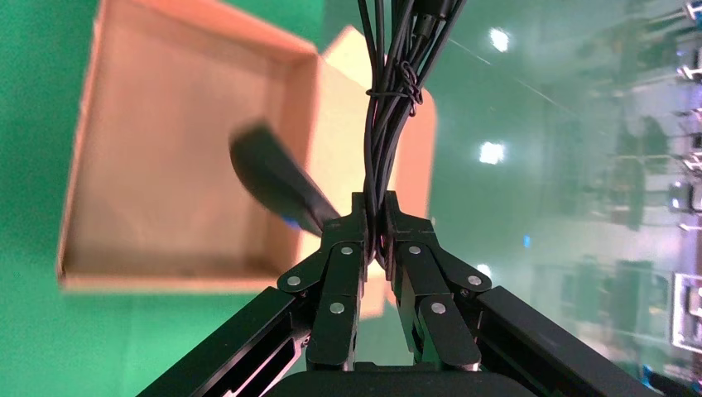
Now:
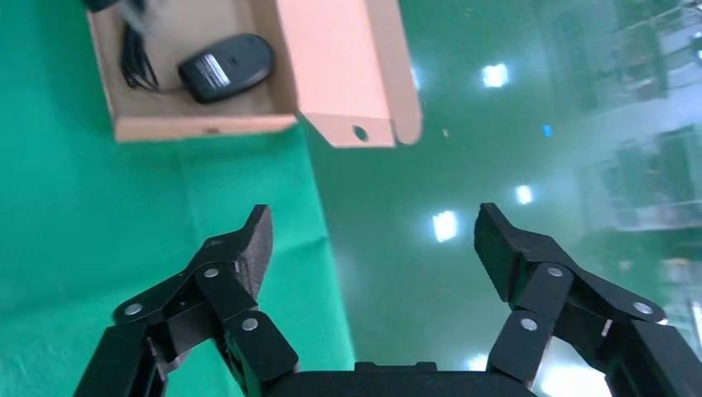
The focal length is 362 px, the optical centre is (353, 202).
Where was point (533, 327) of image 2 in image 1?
on the gripper
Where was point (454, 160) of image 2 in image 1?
hidden
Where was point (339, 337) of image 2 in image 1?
out of view
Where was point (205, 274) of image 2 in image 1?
on the gripper
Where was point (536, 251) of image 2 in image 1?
on the gripper
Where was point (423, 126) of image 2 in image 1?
hidden
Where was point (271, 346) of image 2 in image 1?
on the gripper
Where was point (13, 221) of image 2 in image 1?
out of view
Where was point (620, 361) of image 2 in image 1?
on the gripper
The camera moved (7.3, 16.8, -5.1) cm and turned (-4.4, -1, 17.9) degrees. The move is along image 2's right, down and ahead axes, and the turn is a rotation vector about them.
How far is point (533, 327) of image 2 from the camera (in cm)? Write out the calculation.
In image 1: it moves with the camera, so can't triangulate
Depth by eye ~ 8.3 cm
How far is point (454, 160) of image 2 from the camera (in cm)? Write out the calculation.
In image 1: hidden, so can't triangulate
Depth by eye ~ 47.0 cm
